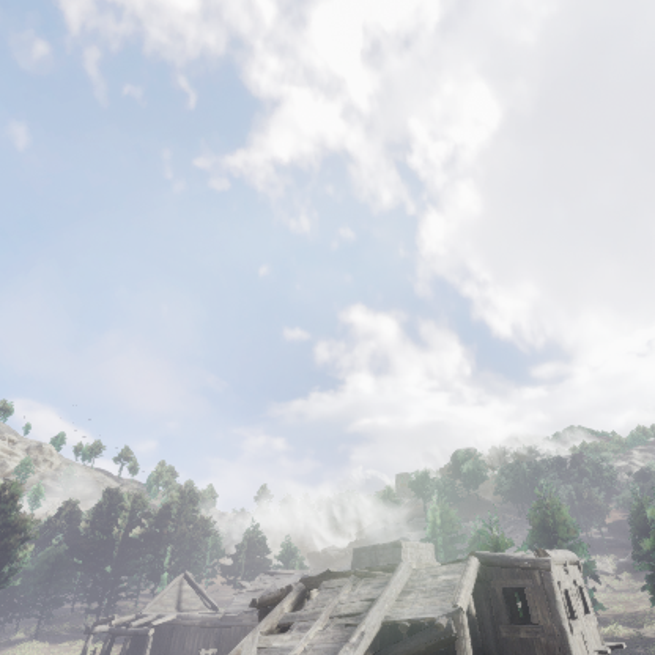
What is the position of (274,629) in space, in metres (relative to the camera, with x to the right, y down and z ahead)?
(-1.53, 10.24, 17.78)

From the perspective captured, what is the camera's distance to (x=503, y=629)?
1498cm

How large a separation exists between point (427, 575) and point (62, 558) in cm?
6001

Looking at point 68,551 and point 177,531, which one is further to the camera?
point 68,551

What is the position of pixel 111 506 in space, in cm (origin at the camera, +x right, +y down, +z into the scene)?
(-2844, 2477, 7490)

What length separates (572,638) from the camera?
565 inches

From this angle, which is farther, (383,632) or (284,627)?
(383,632)

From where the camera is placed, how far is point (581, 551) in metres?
31.7

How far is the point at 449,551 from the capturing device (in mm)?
52614

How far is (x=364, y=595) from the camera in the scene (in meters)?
16.6

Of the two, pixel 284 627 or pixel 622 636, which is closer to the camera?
pixel 284 627

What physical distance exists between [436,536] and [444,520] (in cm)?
193

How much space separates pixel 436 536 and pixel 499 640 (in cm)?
4102

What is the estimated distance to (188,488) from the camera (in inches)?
2647

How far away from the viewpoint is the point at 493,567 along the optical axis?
1585 centimetres

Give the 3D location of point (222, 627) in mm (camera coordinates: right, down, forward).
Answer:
(-7523, 23513, 41632)

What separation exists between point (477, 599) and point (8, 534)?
41374mm

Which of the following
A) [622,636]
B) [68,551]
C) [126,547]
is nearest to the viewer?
[622,636]

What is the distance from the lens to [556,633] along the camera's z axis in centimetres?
1416

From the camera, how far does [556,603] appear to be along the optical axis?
14372 millimetres

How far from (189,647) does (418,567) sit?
3279 cm

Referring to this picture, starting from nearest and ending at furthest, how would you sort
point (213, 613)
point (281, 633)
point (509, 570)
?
1. point (509, 570)
2. point (281, 633)
3. point (213, 613)

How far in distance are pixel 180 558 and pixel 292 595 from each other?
47993 mm
